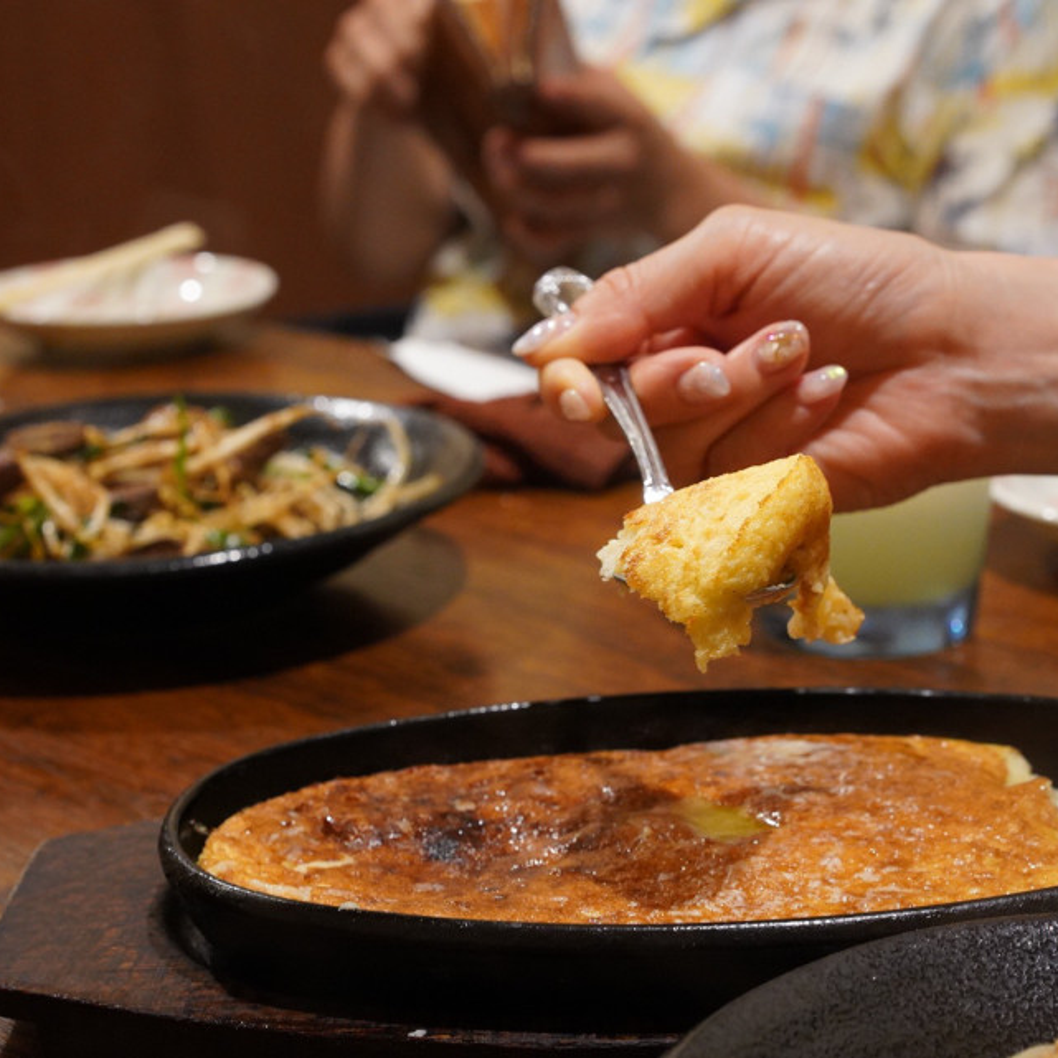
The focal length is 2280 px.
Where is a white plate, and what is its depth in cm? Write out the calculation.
Pixel: (142, 306)
Edge pixels: (4, 319), (274, 289)
Span in the image = √((274 − 4)² + (319 − 289)²) = 272 px
True span ≈ 12.7 cm
Distance from the camera = focal length × true span ÷ span in the image = 2280 × 12.7 ÷ 272 = 106.5 cm
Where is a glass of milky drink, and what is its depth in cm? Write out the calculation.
Pixel: (911, 571)
Edge pixels: (845, 656), (982, 479)
Span in the image = √((982 − 845)² + (656 − 479)²) = 224 px
True span ≈ 6.5 cm
Distance from the camera = focal length × true span ÷ span in the image = 2280 × 6.5 ÷ 224 = 66.2 cm
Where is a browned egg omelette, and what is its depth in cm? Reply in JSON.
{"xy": [669, 834], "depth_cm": 51.4}
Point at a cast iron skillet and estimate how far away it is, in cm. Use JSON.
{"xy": [689, 969], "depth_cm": 46.1}
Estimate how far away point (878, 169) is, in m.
1.21
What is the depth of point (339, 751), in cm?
55.2
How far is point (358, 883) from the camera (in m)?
0.50
